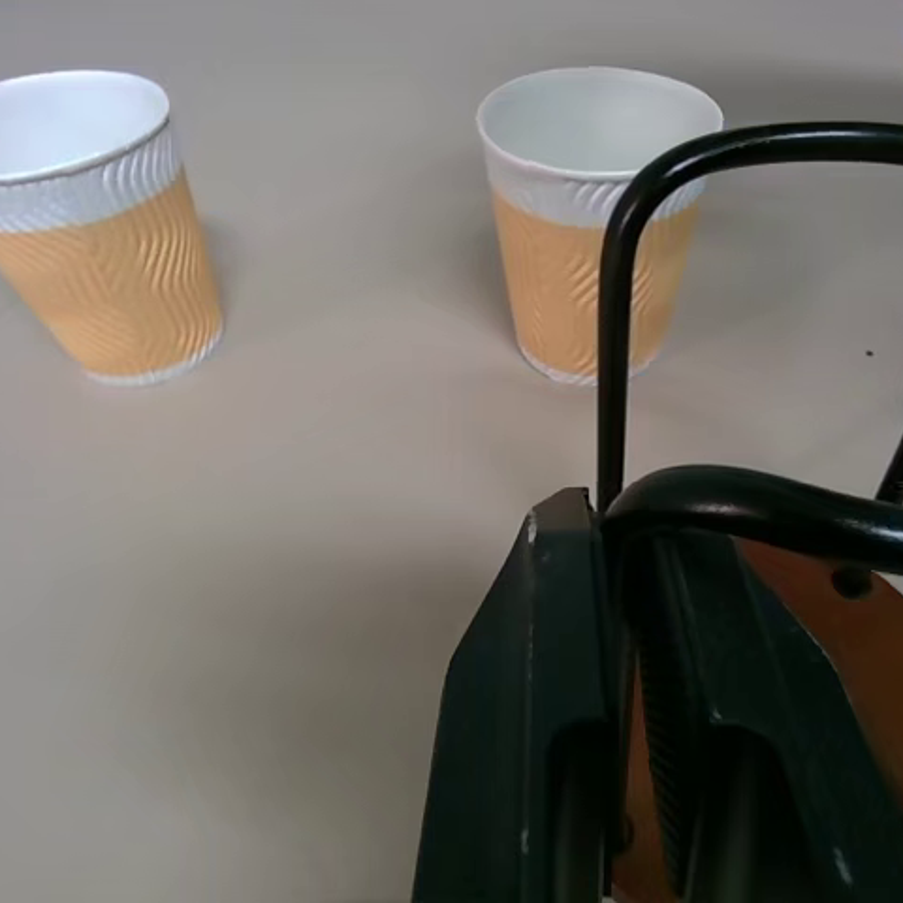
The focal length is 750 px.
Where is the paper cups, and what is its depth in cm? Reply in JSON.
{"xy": [87, 226], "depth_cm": 21.8}
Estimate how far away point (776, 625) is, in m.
0.069
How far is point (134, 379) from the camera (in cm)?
26.6
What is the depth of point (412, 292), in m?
0.299
